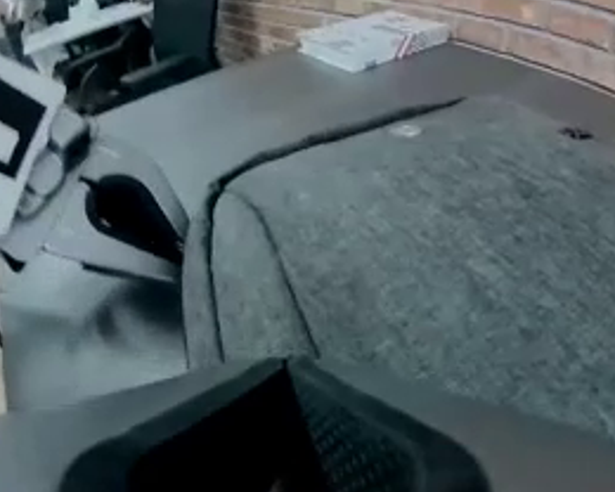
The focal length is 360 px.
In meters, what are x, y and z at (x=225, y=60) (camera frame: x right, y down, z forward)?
(-0.377, -0.853, 1.477)

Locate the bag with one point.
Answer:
[568,259]

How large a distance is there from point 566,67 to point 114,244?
0.68 meters

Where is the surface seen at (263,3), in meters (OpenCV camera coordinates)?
(-0.143, -0.814, 1.025)

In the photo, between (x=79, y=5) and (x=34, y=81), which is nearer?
(x=34, y=81)

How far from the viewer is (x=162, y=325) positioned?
0.25 meters

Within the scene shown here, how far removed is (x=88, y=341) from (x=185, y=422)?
0.717 feet

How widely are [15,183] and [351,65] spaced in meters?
0.52

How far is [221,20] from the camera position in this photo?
131.2 centimetres

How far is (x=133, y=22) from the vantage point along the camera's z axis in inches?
56.27

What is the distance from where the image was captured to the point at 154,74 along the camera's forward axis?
3.019 ft

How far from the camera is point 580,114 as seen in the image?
0.40 metres

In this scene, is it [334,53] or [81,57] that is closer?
[334,53]

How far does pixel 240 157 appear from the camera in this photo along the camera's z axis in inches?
15.40

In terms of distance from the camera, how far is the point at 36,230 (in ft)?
0.58

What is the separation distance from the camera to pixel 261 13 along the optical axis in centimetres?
106.1

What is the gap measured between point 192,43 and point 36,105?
1.19 meters
